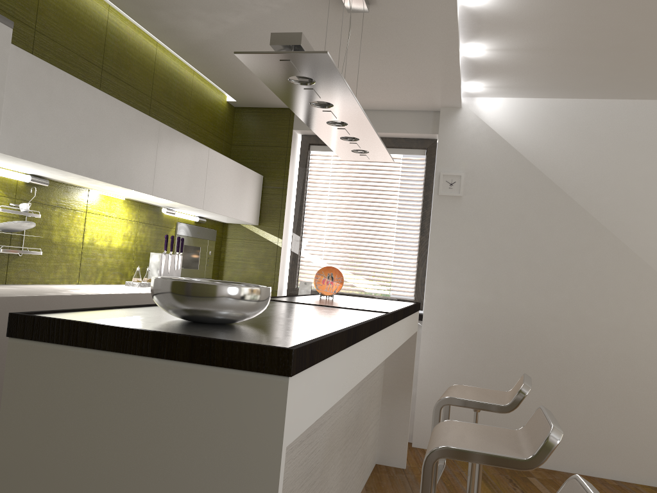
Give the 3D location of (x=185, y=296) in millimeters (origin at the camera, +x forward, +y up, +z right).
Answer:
(1351, -120, -340)

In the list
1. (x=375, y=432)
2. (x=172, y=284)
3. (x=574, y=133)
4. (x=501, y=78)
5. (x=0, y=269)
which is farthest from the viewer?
(x=574, y=133)

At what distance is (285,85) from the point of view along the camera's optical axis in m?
2.19

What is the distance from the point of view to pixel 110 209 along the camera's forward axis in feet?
11.3

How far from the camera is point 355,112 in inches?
97.2

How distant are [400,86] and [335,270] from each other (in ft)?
5.05

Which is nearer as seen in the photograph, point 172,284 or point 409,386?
point 172,284

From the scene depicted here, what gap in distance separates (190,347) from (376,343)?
3.69 feet

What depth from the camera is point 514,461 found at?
6.09 ft

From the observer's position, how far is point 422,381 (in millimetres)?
4413

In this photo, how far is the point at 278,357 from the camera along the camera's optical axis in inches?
43.4

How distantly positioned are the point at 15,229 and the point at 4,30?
95 cm

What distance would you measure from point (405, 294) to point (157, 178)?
235cm

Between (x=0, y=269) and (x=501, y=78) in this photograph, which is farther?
(x=501, y=78)

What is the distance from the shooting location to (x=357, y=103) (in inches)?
91.6

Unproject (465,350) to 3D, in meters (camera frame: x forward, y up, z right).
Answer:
(4.35, -0.79, 1.05)

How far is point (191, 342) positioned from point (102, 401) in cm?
24

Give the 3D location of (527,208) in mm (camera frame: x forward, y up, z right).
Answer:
(4310, 289, 1504)

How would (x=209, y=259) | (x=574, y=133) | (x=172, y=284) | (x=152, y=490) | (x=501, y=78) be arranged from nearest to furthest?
(x=152, y=490)
(x=172, y=284)
(x=501, y=78)
(x=574, y=133)
(x=209, y=259)

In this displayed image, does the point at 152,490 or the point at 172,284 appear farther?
the point at 172,284

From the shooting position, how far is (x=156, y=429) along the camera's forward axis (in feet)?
3.80

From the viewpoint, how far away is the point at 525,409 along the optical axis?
4.22 meters

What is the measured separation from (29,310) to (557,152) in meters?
3.68
